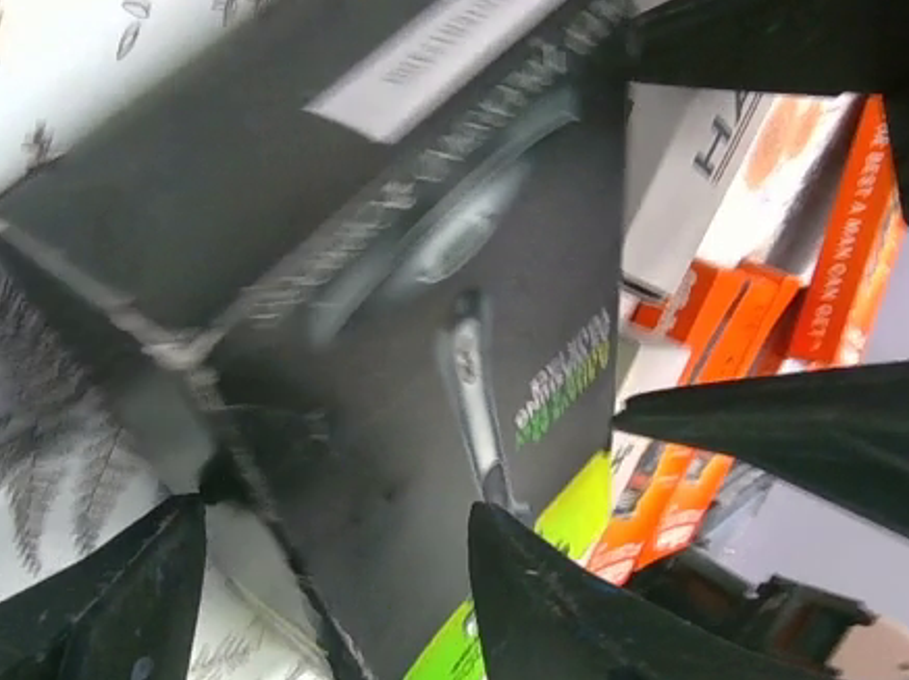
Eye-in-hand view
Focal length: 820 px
(1) Taking the orange box at pixel (860, 221) as the fixed target, in which direction, right or left, must the black box at pixel (350, 227) travel within the frame?
[A] right [B] left
Solution: [A] right
(2) Does moving the black box at pixel (350, 227) to where the orange box at pixel (860, 221) is mean moving it farther from the camera or closer to the camera?
[A] farther [B] closer
Solution: [A] farther
